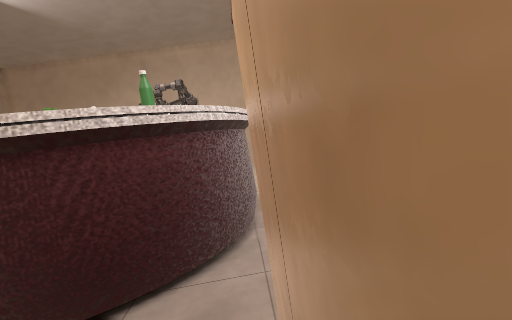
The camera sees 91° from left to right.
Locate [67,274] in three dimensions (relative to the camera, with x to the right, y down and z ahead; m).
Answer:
(-0.690, 0.419, 0.931)

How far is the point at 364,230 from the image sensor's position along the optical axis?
0.260ft

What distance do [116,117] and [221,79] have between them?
232.79 inches

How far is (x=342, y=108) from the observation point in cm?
8.1

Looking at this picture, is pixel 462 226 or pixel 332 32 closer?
pixel 462 226

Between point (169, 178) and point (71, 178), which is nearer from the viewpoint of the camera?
point (71, 178)

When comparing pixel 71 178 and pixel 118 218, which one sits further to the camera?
pixel 118 218

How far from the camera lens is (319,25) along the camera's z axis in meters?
0.09

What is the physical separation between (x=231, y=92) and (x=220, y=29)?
1.47 m

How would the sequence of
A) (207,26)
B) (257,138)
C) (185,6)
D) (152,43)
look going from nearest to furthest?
(257,138)
(185,6)
(207,26)
(152,43)

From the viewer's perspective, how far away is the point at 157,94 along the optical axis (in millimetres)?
2791

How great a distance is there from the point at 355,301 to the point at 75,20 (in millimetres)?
6148

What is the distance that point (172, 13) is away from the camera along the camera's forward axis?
4863mm

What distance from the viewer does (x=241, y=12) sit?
0.37 metres

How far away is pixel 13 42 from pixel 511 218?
7.34 meters

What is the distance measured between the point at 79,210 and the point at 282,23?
109.2cm

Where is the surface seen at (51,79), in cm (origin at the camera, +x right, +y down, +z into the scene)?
(-503.9, -198.4, 626.4)

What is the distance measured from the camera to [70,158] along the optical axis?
94.7 cm

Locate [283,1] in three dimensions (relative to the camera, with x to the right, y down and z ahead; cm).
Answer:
(1.4, -8.2, 13.1)

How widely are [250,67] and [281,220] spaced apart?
21.7 cm

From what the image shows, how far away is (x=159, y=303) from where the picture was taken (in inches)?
42.82

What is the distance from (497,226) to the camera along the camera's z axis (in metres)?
0.04

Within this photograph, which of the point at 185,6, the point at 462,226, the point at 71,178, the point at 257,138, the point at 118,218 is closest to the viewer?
the point at 462,226
